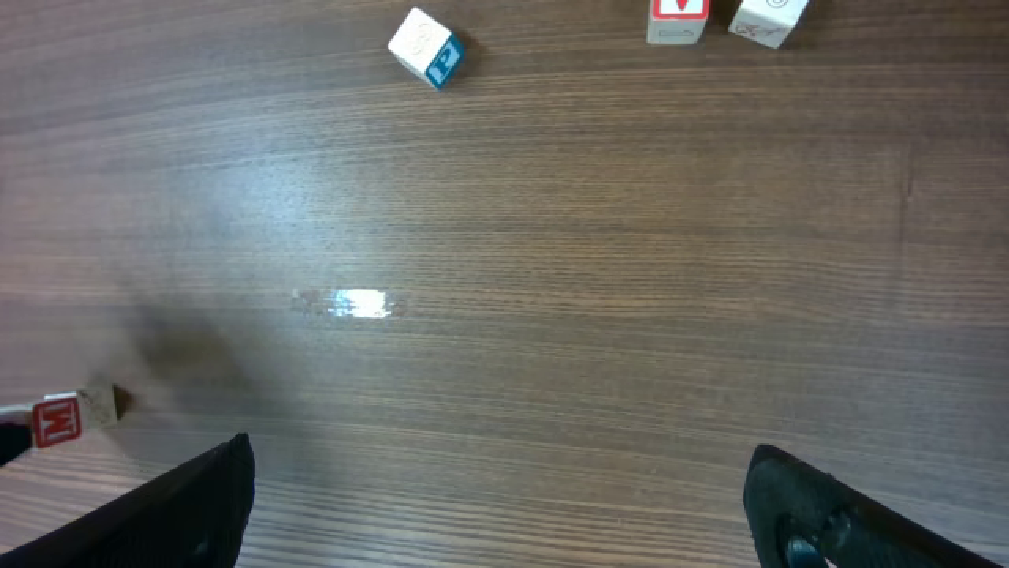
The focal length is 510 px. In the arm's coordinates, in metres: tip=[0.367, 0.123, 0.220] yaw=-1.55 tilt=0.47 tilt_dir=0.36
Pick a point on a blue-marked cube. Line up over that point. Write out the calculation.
Blue-marked cube: at (426, 46)
Going straight down, the gripper lands at: (563, 342)
Error right in the image ≈ -0.081 m
Error up in the image ≈ 0.182 m
Image right, in the arm's axes = (cos(yaw), sin(yaw)) = (cos(-1.55), sin(-1.55)) = (0.021, -1.000)
Image up, in the arm's axes = (-sin(yaw), cos(yaw)) = (1.000, 0.021)
Move = error right × image right + error up × image up = -0.081 × (0.021, -1.000) + 0.182 × (1.000, 0.021) = (0.180, 0.085) m
Goal = tip + move = (0.367, 0.123) + (0.180, 0.085) = (0.547, 0.208) m
Length of the move = √(0.180² + 0.085²) = 0.199 m
Lined up already (within 0.02 m)? 0.199 ≥ 0.02, so no
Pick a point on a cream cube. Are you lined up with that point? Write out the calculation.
Cream cube: at (670, 22)
Going straight down, the gripper lands at: (563, 342)
Error right in the image ≈ 0.062 m
Error up in the image ≈ 0.185 m
Image right, in the arm's axes = (cos(yaw), sin(yaw)) = (cos(-1.55), sin(-1.55)) = (0.021, -1.000)
Image up, in the arm's axes = (-sin(yaw), cos(yaw)) = (1.000, 0.021)
Move = error right × image right + error up × image up = 0.062 × (0.021, -1.000) + 0.185 × (1.000, 0.021) = (0.186, -0.058) m
Goal = tip + move = (0.367, 0.123) + (0.186, -0.058) = (0.553, 0.065) m
Length of the move = √(0.186² + (-0.058)²) = 0.195 m
Lined up (within 0.02 m)? 0.195 ≥ 0.02, so no
